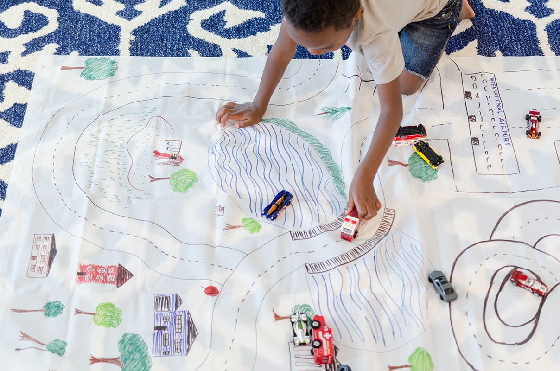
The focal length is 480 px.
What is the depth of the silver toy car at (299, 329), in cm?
84.1
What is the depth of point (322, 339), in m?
0.817
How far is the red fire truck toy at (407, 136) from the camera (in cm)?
105.8
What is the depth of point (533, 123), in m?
1.074
